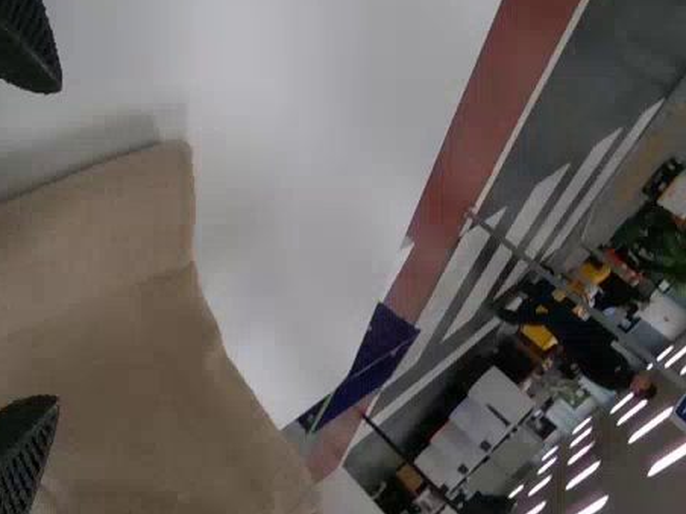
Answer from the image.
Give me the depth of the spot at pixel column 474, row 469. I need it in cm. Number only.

852.4

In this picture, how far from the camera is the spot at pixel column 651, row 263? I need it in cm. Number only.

911.4

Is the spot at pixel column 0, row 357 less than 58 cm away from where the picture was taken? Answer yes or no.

Yes

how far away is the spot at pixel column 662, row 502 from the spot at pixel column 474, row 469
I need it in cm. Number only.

283.2

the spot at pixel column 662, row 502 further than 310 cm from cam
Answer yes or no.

Yes

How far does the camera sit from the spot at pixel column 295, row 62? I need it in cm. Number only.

39.5

